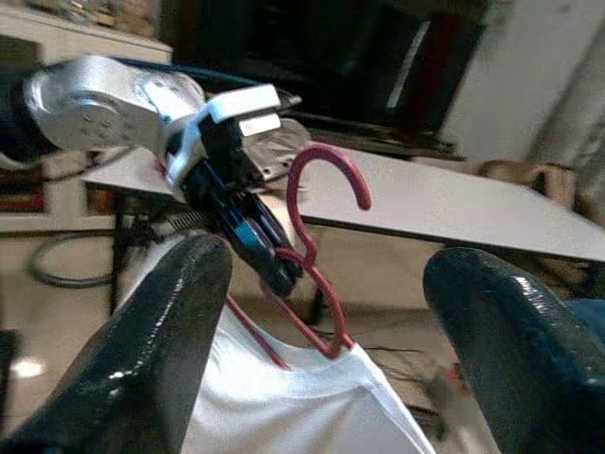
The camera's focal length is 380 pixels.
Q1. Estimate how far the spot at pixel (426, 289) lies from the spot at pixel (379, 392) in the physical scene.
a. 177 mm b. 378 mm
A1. a. 177 mm

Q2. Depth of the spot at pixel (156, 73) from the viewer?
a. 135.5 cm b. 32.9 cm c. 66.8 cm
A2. b. 32.9 cm

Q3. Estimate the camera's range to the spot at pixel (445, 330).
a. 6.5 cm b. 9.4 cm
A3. b. 9.4 cm

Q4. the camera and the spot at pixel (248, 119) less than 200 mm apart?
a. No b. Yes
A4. a. No

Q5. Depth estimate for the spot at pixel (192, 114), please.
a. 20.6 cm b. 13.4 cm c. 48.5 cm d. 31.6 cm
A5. d. 31.6 cm

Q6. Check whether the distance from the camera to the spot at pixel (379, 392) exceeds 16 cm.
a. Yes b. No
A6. a. Yes

